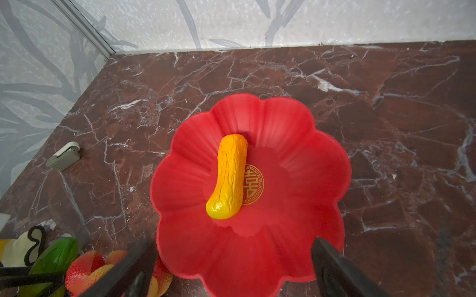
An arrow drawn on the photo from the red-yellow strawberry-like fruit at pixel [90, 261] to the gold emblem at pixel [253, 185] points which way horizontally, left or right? Right
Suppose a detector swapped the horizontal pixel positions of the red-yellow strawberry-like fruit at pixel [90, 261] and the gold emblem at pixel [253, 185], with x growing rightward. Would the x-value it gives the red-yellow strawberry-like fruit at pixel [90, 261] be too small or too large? Too large
